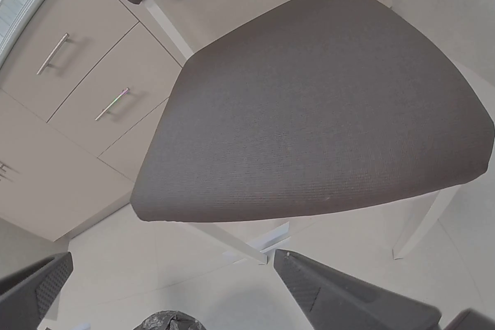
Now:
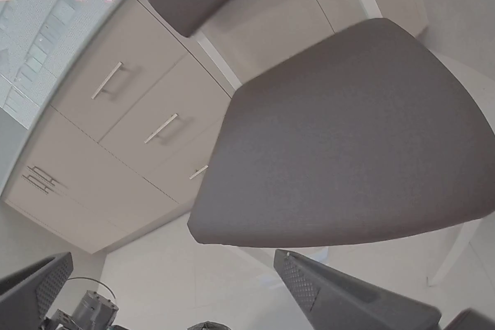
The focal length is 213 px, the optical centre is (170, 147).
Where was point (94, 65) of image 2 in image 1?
[39, 37]
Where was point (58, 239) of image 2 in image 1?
[17, 229]
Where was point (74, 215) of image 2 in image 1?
[30, 203]
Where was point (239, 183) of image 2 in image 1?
[183, 150]
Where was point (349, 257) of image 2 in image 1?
[310, 231]
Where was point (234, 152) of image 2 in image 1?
[180, 119]
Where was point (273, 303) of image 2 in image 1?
[236, 280]
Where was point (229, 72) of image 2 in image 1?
[180, 41]
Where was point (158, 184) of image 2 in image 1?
[113, 164]
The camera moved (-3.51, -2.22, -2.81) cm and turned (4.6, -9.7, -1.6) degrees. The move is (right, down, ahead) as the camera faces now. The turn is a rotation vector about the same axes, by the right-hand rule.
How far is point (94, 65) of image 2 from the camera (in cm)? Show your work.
In image 1: (39, 37)
Lens distortion: too large to triangulate
Depth ≈ 58.6 cm
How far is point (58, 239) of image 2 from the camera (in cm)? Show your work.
In image 1: (17, 229)
Lens distortion: too large to triangulate
Depth ≈ 114.6 cm
